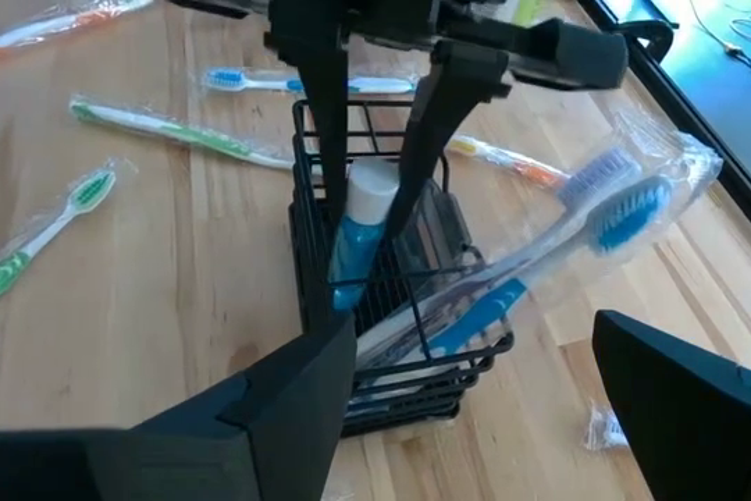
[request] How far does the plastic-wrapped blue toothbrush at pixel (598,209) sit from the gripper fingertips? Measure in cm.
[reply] about 6.7 centimeters
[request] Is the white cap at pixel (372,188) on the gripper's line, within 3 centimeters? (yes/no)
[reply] no
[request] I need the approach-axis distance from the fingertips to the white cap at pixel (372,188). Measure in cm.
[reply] about 8.4 centimeters
